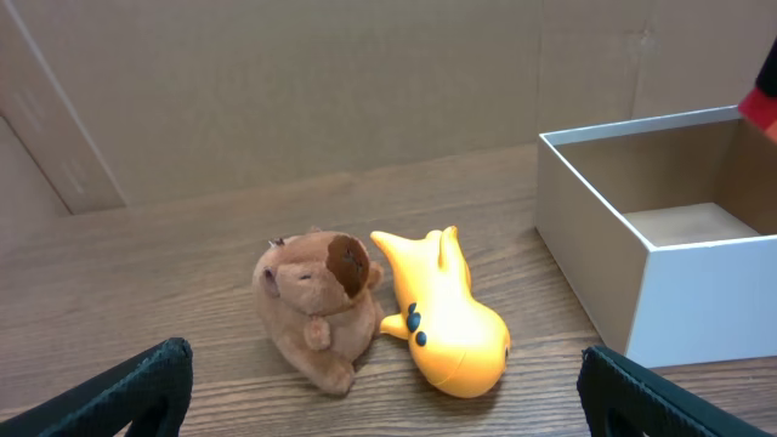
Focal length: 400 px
Query: If the yellow toy is handed over to where the brown plush animal sits, which way does it travel in the image, left or right?
(1) right
(2) left
Result: (2) left
Query: If you number the objects in this photo along a horizontal line so that the yellow toy gets a smaller number than the brown plush animal, do you start counting from the right or left?
(1) left
(2) right
Result: (2) right
